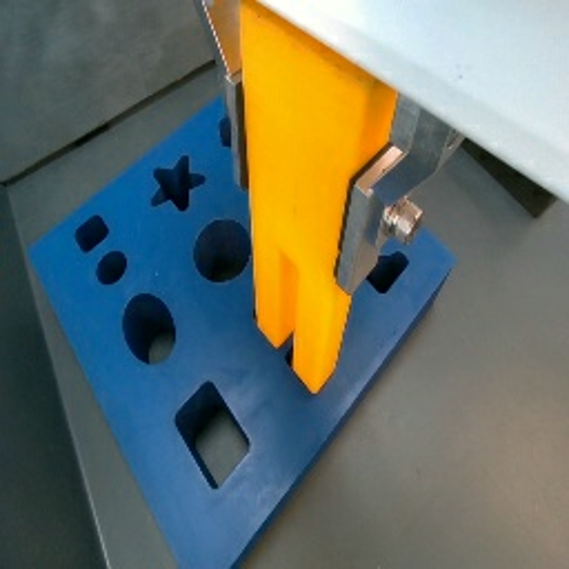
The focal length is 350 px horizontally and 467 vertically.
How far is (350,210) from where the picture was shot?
0.116 m

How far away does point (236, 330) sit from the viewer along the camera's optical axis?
9.15 inches

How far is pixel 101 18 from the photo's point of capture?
36.4cm

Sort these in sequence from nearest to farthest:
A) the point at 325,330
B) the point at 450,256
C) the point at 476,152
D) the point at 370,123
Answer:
1. the point at 370,123
2. the point at 325,330
3. the point at 450,256
4. the point at 476,152

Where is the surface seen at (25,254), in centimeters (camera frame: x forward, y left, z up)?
(32.5, 23.8, 2.3)

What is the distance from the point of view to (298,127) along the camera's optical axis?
0.119 metres

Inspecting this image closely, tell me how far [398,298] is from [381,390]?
0.059m

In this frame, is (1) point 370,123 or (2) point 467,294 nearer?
(1) point 370,123

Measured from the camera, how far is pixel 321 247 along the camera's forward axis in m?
0.141

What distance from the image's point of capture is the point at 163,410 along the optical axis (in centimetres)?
21.4

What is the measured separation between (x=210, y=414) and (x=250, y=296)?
7.3cm

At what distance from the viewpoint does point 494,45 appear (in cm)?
6.3

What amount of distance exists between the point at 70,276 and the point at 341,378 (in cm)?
20.2

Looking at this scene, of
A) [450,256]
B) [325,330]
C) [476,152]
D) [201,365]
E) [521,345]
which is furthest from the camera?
[476,152]

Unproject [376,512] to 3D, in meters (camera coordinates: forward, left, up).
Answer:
(0.232, -0.066, -0.113)

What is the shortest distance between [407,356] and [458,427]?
0.168 ft

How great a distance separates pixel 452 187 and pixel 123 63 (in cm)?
35.9

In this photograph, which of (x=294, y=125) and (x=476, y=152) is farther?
(x=476, y=152)

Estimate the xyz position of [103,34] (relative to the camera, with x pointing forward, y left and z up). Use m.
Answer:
(0.367, 0.186, 0.202)

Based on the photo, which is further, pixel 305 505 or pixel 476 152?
pixel 476 152

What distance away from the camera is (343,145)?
4.27 inches

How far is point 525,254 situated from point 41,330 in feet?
1.383

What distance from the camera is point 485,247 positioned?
12.12 inches
